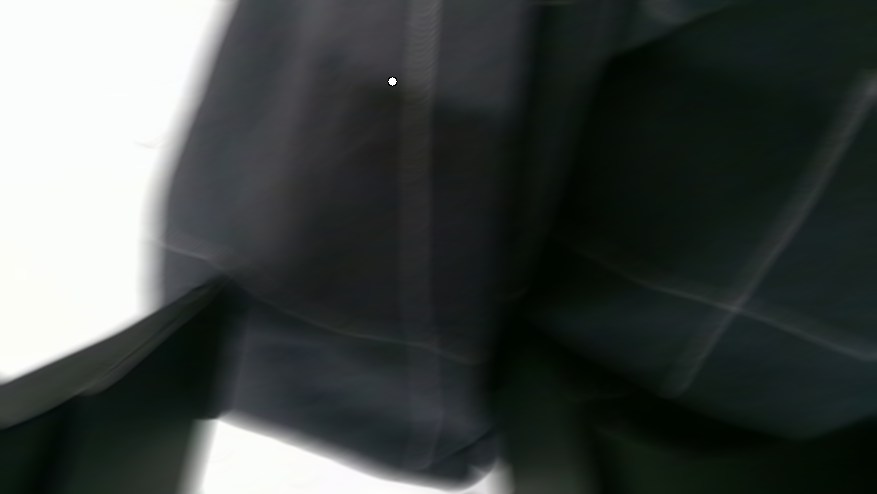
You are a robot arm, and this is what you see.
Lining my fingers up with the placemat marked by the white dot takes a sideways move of 0.9 centimetres to the right.
